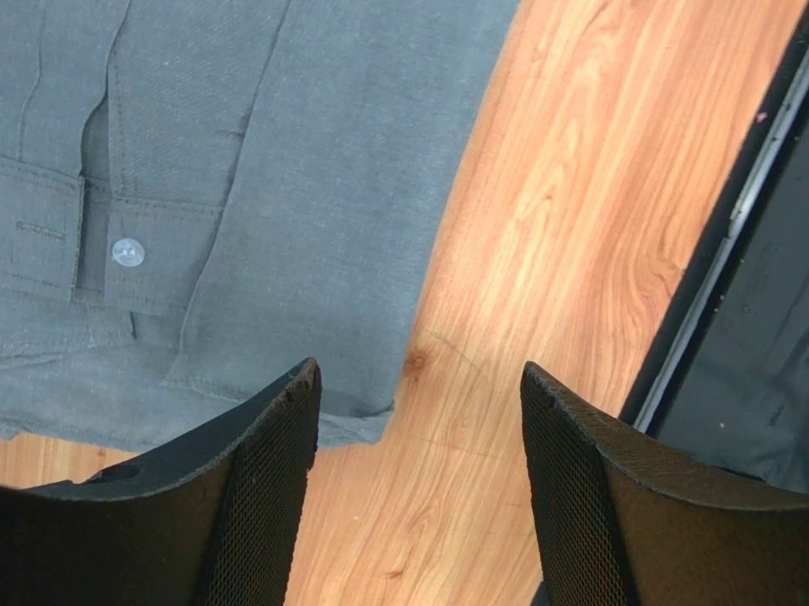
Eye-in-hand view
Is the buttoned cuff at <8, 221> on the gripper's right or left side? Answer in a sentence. With the gripper as reference, the buttoned cuff at <8, 221> sits to the left.
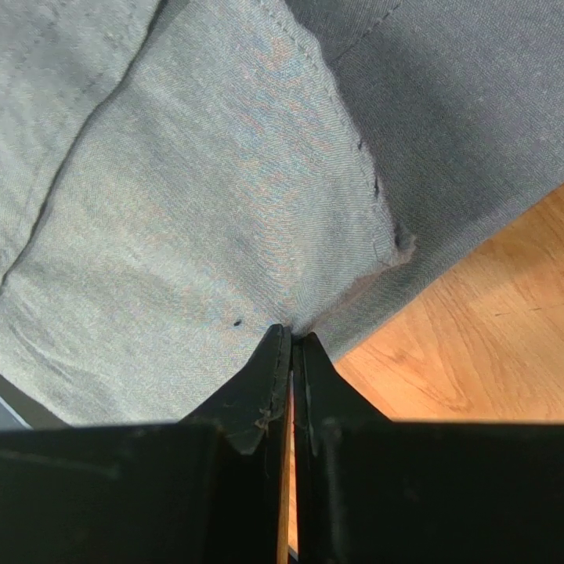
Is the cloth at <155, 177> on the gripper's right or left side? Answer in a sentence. With the gripper as reference, the cloth at <155, 177> sits to the left.
